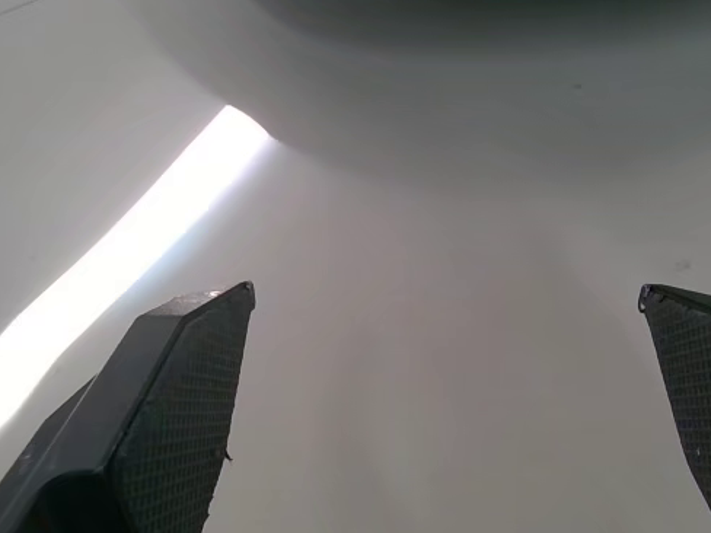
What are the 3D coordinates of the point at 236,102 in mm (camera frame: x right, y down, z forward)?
(-47, -66, 232)

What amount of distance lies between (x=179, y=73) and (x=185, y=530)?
217mm

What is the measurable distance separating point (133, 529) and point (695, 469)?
0.251ft

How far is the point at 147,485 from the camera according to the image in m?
0.065

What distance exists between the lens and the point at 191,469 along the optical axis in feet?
0.244

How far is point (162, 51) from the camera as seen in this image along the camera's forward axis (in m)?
0.258

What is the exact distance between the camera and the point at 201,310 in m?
0.081

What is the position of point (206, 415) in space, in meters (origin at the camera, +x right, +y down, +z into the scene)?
(-0.020, 0.020, 0.080)

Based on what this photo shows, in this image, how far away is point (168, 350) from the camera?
0.071 m

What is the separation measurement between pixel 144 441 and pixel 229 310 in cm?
3.0

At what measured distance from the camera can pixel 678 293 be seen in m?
0.091

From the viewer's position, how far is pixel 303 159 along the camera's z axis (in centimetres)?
20.9

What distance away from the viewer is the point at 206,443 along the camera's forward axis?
0.080 m

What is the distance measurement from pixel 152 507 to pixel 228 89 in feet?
0.657

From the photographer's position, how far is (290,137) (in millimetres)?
216

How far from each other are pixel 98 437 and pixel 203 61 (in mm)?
218

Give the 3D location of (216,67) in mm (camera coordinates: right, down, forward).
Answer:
(-58, -84, 244)
